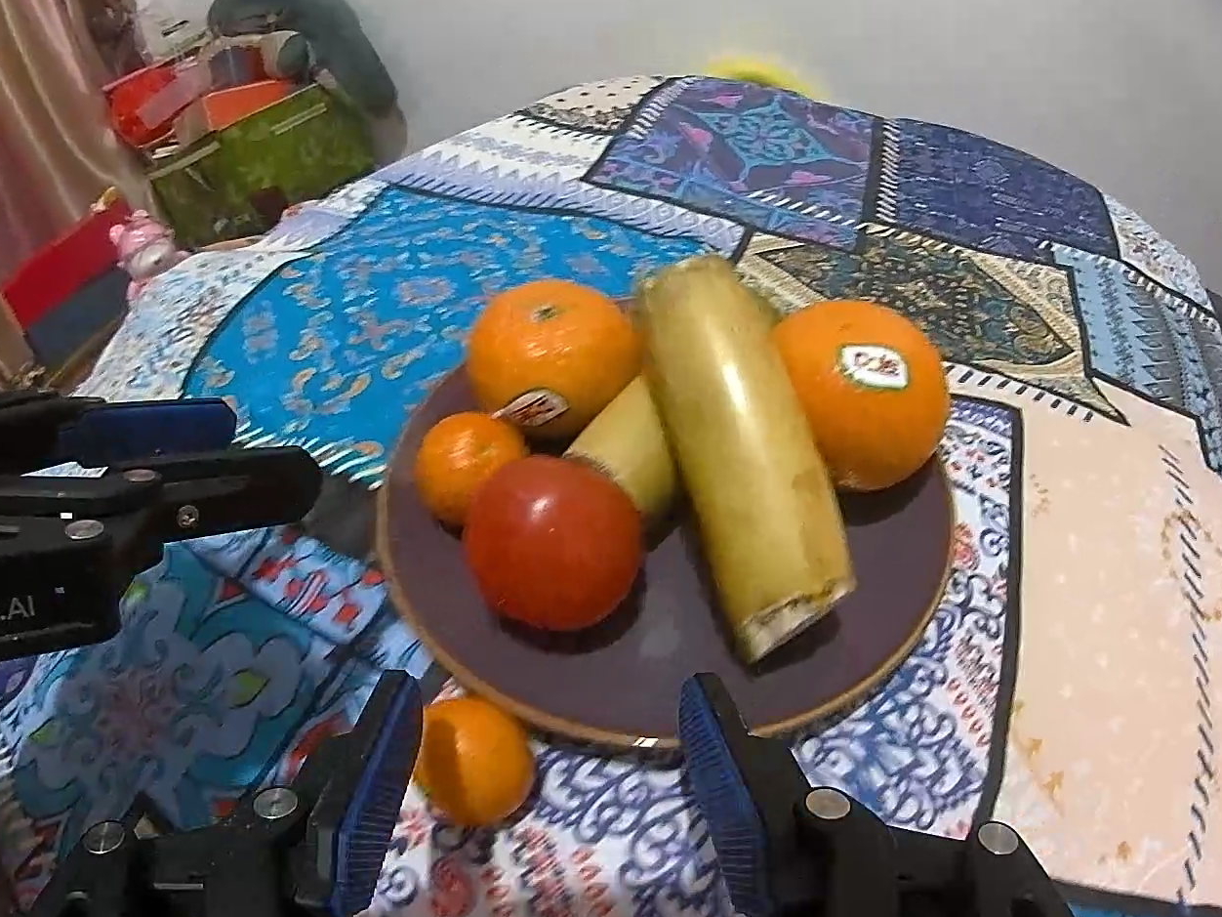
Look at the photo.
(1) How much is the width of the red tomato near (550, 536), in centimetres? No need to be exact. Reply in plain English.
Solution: Measured across, the red tomato near (550, 536) comes to 5 cm.
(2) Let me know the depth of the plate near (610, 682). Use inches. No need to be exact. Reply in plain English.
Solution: Along the camera's viewing axis, the plate near (610, 682) is 6 in out.
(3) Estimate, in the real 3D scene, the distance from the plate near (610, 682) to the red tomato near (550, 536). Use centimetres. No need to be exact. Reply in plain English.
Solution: Taking depth into account, the plate near (610, 682) and the red tomato near (550, 536) are 4 cm apart.
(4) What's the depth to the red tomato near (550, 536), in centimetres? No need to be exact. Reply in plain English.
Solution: Looking through the camera, the red tomato near (550, 536) is about 15 cm away.
